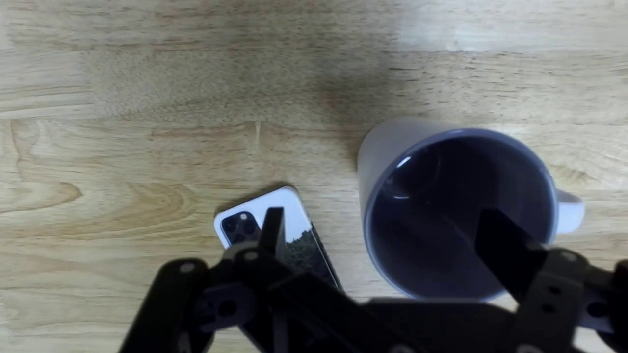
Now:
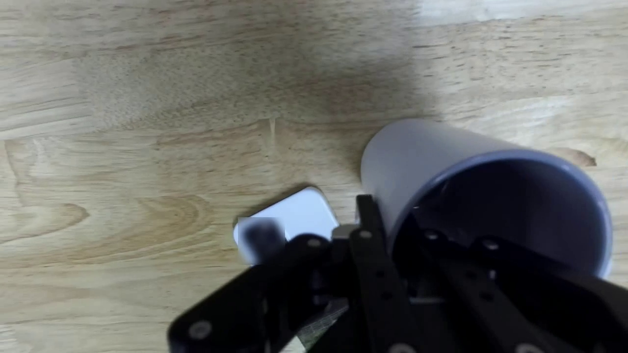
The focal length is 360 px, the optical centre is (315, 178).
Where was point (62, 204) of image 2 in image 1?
[58, 182]
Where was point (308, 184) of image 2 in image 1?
[285, 183]
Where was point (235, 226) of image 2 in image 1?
[216, 216]
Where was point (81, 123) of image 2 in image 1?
[83, 110]
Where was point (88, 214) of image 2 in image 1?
[82, 194]
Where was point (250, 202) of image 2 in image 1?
[232, 195]
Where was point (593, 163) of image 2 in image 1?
hidden
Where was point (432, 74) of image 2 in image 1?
[404, 94]
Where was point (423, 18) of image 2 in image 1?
[400, 44]
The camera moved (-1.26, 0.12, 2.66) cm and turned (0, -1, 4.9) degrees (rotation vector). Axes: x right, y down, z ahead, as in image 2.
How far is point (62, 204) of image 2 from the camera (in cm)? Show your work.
In image 1: (58, 182)
Lens distortion: small
With the camera's turn undone = (58, 182) rotated by (0, 1, -4.9) degrees = (69, 203)
Shift in x = 69 − 62 = 7 px, too small to triangulate
Depth ≈ 27.2 cm
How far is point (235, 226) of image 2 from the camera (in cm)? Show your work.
In image 1: (216, 216)
Lens distortion: small
With the camera's turn undone = (216, 216) rotated by (0, 1, -4.9) degrees = (226, 224)
Shift in x = 226 − 235 = -9 px, too small to triangulate
Depth ≈ 26.7 cm
